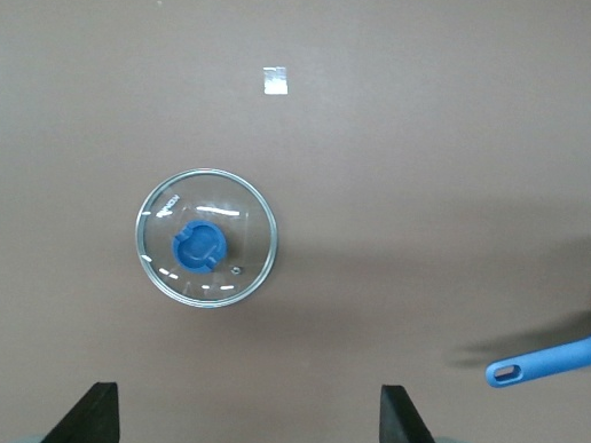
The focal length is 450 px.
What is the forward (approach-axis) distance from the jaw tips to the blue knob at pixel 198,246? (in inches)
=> 13.2
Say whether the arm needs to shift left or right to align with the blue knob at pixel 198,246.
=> left
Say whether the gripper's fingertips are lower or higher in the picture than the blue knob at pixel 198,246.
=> lower
